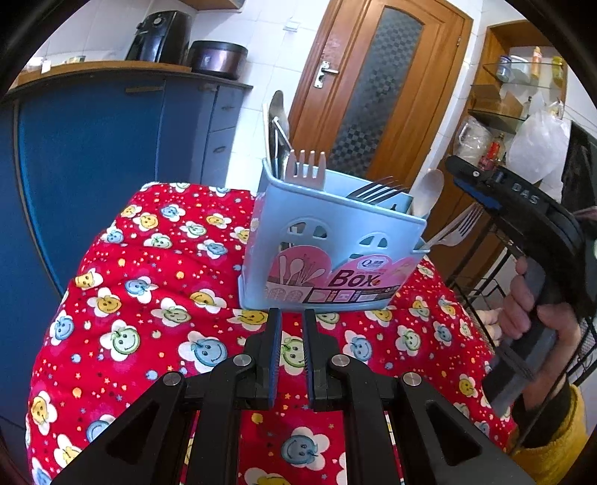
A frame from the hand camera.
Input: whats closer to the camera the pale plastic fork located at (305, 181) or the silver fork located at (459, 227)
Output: For the pale plastic fork located at (305, 181) versus the silver fork located at (459, 227), closer to the camera is the pale plastic fork.
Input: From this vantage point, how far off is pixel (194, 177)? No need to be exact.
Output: The distance between the lens and pixel (194, 177) is 95 centimetres.
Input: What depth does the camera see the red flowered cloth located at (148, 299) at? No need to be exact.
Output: The depth of the red flowered cloth located at (148, 299) is 20 centimetres.
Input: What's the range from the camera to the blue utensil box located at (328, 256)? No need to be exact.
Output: Along the camera's viewing axis, the blue utensil box located at (328, 256) is 19 centimetres out.
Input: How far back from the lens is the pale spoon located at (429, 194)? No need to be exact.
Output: Relative to the camera, the pale spoon located at (429, 194) sits at a depth of 23 centimetres.
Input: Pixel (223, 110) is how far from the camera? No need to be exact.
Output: Along the camera's viewing axis, pixel (223, 110) is 93 centimetres out.
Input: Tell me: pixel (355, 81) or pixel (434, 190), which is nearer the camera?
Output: For pixel (355, 81) versus pixel (434, 190), closer to the camera is pixel (434, 190).
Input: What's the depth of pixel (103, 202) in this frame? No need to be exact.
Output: Looking through the camera, pixel (103, 202) is about 42 centimetres away.
